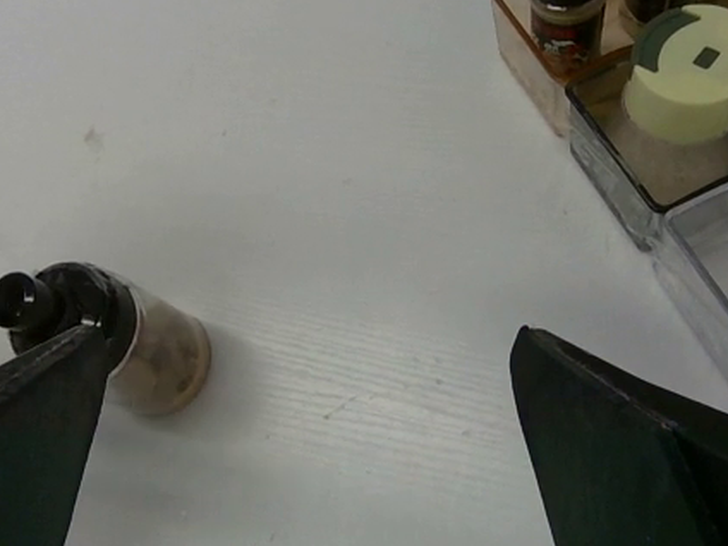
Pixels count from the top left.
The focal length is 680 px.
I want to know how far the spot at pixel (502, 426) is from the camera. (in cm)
Around 35.0 cm.
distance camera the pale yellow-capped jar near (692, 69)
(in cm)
Around 27.1 cm.
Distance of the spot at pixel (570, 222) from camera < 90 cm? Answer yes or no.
Yes.
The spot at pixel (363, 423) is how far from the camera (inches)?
Around 14.4 in.
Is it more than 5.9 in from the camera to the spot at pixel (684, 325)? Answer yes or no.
Yes.
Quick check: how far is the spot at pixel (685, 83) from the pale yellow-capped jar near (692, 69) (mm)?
Around 6 mm.
